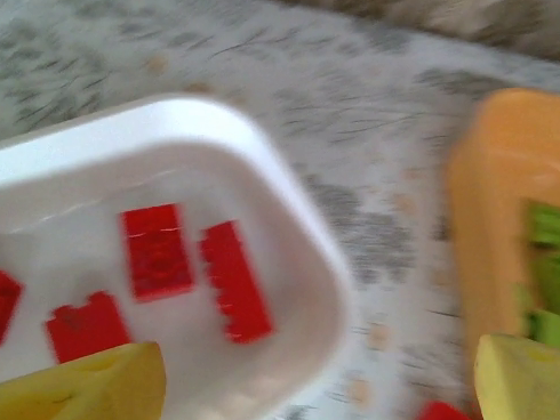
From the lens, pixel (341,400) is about 0.26 m away.
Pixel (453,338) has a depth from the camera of 0.29 m.
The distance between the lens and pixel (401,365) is 0.27 m.
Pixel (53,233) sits 0.25 m from the camera.
